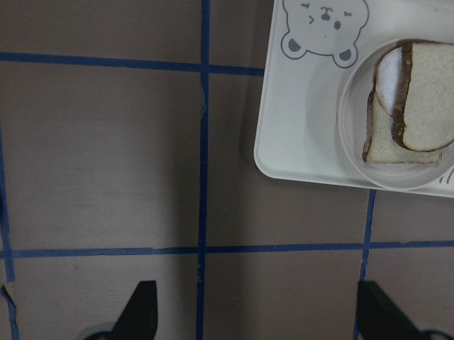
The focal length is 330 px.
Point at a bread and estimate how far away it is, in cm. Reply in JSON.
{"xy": [423, 112], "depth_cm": 40.6}
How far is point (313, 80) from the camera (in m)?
0.42
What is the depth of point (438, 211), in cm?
49.2
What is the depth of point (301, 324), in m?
0.49
